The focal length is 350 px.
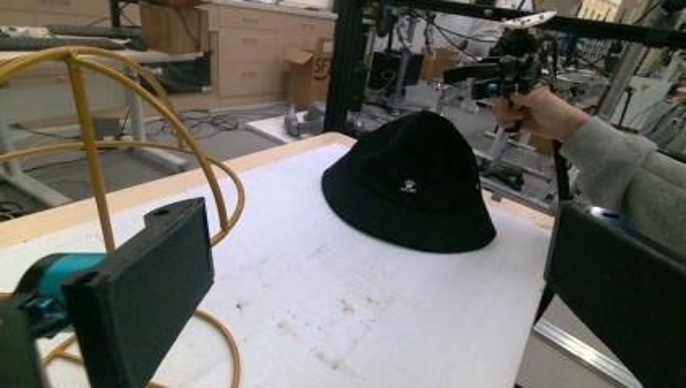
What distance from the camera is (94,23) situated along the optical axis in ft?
6.755

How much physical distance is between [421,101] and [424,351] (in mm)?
3709

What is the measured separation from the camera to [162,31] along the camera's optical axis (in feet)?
4.871

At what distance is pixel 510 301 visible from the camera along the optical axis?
0.446 metres

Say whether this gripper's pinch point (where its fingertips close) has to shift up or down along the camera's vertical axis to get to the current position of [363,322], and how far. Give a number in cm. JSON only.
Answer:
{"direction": "down", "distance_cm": 13.1}

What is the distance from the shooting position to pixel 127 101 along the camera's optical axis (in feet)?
6.101

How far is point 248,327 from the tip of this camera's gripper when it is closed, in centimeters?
28.7

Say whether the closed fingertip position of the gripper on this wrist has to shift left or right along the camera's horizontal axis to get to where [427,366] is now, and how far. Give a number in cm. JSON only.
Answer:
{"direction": "right", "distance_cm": 7.3}

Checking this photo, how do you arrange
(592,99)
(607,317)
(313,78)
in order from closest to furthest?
(607,317) → (592,99) → (313,78)

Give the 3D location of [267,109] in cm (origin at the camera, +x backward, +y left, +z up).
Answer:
(-307.8, 66.2, 74.6)

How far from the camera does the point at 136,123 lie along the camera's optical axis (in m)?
1.884

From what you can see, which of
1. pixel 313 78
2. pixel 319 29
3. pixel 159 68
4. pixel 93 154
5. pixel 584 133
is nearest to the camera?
pixel 93 154

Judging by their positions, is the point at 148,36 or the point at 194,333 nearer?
the point at 194,333

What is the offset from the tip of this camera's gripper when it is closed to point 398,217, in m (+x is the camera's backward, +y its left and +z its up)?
(-0.427, -0.076, -0.028)

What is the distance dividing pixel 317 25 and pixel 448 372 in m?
3.381

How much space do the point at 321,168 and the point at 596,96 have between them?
2.166 meters

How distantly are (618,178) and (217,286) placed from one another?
552 mm

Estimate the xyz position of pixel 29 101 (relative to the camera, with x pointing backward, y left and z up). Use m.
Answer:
(-1.623, 1.459, 0.434)

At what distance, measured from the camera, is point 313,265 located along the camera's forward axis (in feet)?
1.463

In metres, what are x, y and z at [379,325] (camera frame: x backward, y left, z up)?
(-0.377, -0.039, -0.142)

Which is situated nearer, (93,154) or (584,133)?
(93,154)

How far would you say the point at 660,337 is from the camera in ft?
0.209

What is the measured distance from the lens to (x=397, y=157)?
568 millimetres

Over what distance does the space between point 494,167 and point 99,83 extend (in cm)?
246.9

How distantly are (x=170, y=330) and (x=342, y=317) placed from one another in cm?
33.1

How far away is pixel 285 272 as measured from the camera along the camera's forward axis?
42.8cm

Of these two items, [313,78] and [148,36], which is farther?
[313,78]
